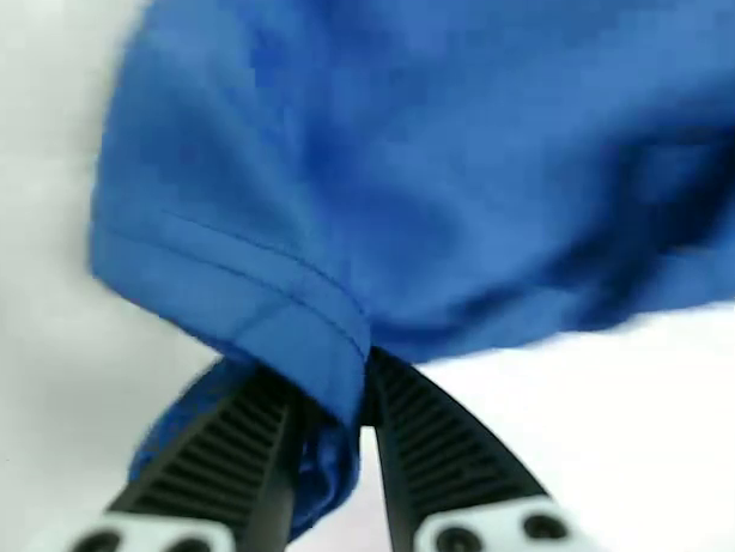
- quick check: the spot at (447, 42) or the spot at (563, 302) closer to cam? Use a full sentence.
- Between the spot at (563, 302) and the spot at (447, 42), the nearer to the camera turns out to be the spot at (447, 42).
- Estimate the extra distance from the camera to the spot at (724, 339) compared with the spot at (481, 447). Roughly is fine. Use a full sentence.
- The spot at (724, 339) sits deeper in the scene than the spot at (481, 447), by 4 inches.
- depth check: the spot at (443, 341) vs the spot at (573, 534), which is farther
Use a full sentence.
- Of the spot at (443, 341) and the spot at (573, 534), the more distant from the viewpoint is the spot at (443, 341).
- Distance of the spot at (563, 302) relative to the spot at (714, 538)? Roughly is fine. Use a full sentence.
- The Euclidean distance from the spot at (714, 538) to the spot at (563, 302) measures 6 inches.
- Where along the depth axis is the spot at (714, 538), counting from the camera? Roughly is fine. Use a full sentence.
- Relative to the camera, the spot at (714, 538) sits at a depth of 10 inches.
